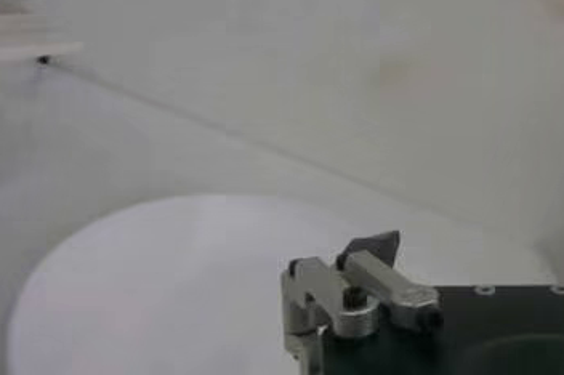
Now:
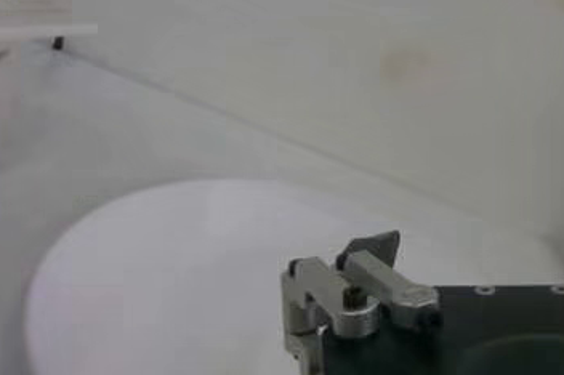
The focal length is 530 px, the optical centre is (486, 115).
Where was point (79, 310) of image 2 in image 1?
[64, 332]
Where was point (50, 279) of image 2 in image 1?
[34, 302]
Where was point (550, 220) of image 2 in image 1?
[541, 228]
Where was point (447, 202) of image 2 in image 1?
[439, 212]
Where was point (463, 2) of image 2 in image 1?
[453, 12]
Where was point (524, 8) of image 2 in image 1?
[513, 17]
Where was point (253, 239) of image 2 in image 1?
[243, 254]
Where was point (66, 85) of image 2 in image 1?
[52, 100]
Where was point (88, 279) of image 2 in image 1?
[74, 300]
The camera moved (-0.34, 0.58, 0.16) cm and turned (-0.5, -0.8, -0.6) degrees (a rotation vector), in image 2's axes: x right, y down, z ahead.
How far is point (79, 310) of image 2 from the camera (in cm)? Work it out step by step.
In image 1: (64, 332)
Lens distortion: too large to triangulate
Depth by eye: about 25.6 cm
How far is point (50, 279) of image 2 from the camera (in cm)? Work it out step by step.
In image 1: (34, 302)
Lens distortion: too large to triangulate
Depth by eye: about 25.8 cm
